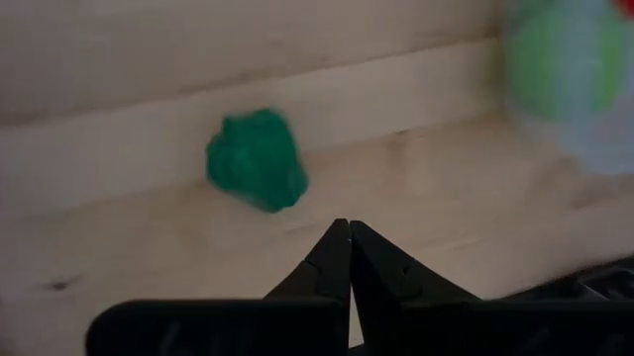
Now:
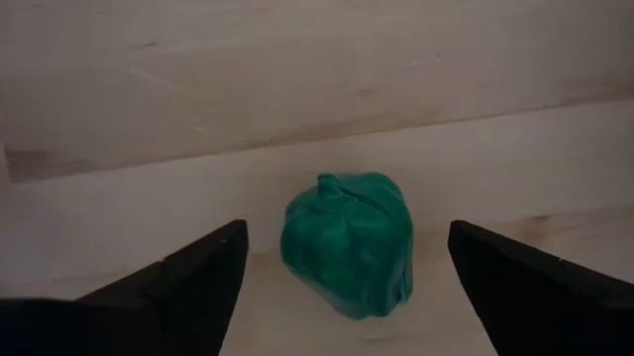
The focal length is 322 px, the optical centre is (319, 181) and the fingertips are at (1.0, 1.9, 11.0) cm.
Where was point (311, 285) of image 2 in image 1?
[232, 193]
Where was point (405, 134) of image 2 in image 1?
[303, 77]
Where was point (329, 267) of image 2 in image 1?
[243, 179]
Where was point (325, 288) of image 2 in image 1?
[243, 192]
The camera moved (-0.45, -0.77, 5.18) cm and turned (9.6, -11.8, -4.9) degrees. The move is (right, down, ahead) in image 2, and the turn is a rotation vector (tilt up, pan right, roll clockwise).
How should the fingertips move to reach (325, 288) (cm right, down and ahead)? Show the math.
Match in image 1: (243, 192)
Lens distortion: small
Corrected for the turn = (243, 192) rotated by (-9.6, 11.8, 4.9) degrees = (307, 242)
Disparity in y = 242 − 288 = -46 px
Pixels from centre = 242 − 181 = 61 px
Depth = (focal length × move down − pixels from centre × move ahead) / disparity = (322 × (-0.77) − 61 × 5.18) / (-46) = (-247.94 − 315.98) / (-46) = -563.92 / (-46) = 12.3 cm
Right of the camera = (x − centre x) × depth / focal length = (325 − 319) × 12.3 / 322 = 0.2 cm
Down from the camera = (y − centre y) × depth / focal length = (288 − 181) × 12.3 / 322 = 4.1 cm
Offset = (right, down, depth) − fingertips = (0.2, 4.1, 12.3) − (1.0, 1.9, 11.0) = (-0.8, 2.2, 1.3) cm
Would the fingertips close on that exact spot? no
